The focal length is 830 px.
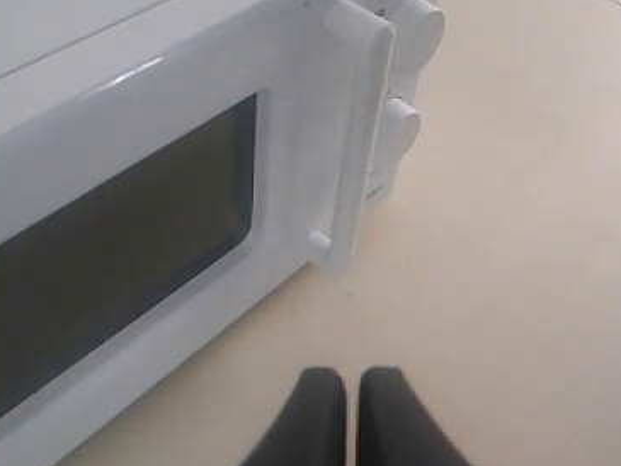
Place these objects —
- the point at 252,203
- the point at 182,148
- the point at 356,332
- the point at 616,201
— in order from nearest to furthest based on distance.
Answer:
1. the point at 182,148
2. the point at 252,203
3. the point at 356,332
4. the point at 616,201

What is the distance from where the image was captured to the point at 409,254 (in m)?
0.618

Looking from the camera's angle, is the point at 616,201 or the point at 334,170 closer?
the point at 334,170

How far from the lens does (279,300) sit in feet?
1.910

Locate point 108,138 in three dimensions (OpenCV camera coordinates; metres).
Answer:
(-0.080, -0.038, 0.341)

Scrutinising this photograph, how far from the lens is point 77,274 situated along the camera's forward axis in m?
0.387

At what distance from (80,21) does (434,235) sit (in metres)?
0.356

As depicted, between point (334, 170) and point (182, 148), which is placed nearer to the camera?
point (182, 148)

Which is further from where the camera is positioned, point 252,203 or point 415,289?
point 415,289

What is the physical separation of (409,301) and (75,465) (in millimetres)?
241

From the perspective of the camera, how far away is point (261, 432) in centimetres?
51.5

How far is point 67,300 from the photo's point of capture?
0.393 m

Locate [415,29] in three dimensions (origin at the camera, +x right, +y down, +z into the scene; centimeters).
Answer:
(5.7, -10.9, 44.9)

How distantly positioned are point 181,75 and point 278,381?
9.81 inches

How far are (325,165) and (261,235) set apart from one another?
0.185ft

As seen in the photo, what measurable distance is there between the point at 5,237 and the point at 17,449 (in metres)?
0.154

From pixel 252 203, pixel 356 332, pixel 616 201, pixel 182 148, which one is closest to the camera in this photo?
pixel 182 148

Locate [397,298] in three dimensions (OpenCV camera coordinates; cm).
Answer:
(6.2, 4.6, 59.0)

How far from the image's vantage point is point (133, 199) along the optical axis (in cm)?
38.3

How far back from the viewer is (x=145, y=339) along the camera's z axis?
471 millimetres

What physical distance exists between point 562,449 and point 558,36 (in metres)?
0.450

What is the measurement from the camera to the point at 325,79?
436 millimetres

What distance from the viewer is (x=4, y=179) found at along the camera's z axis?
0.313 meters
